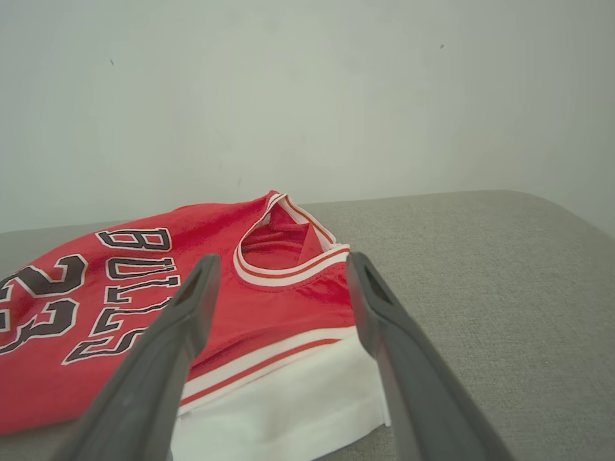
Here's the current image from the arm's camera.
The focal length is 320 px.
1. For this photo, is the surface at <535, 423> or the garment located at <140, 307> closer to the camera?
surface at <535, 423>
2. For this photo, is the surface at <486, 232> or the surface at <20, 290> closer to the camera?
surface at <20, 290>
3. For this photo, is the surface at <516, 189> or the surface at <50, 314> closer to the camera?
surface at <50, 314>
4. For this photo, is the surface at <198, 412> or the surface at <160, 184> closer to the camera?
surface at <198, 412>
